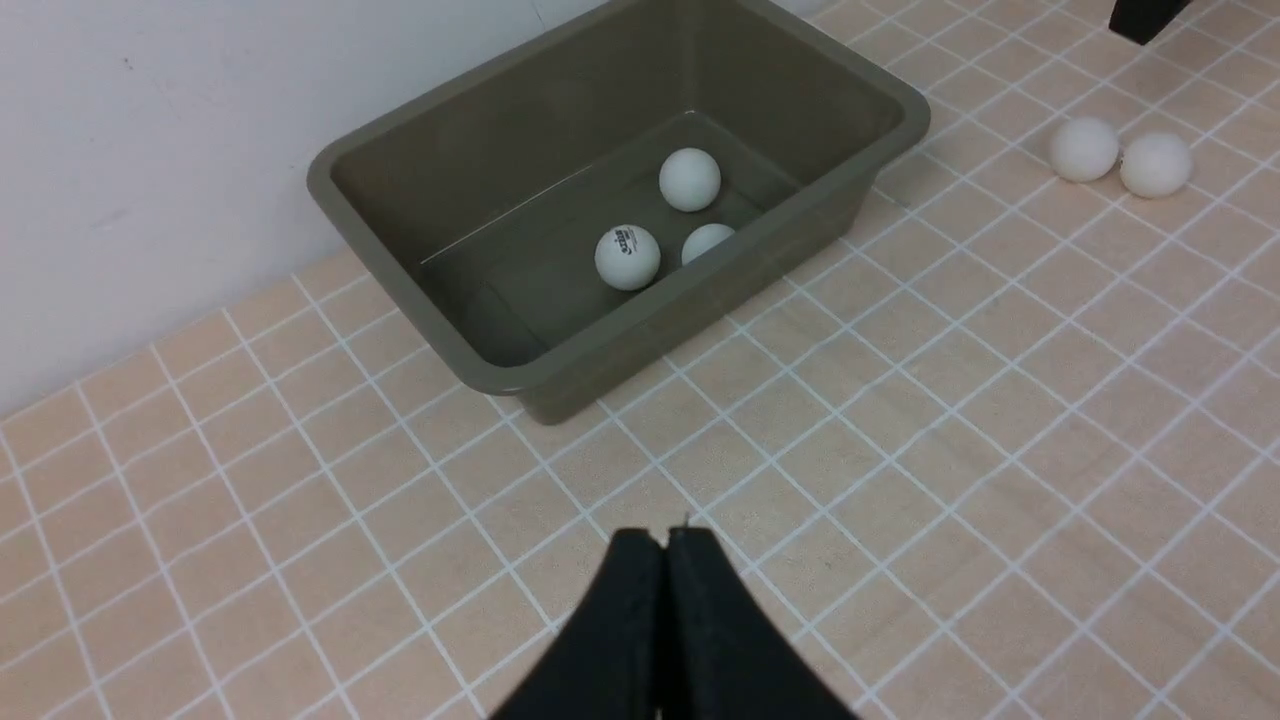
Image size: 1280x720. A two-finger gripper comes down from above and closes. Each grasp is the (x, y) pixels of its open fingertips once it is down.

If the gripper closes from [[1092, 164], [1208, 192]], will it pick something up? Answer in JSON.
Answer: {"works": false, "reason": "blocked"}

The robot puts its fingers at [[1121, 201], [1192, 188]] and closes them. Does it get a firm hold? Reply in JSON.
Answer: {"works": true}

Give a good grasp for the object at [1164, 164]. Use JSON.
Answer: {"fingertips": [[1107, 195], [1198, 187]]}

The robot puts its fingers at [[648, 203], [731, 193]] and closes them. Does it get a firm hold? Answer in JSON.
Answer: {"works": true}

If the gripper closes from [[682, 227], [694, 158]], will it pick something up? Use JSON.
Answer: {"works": false, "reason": "blocked"}

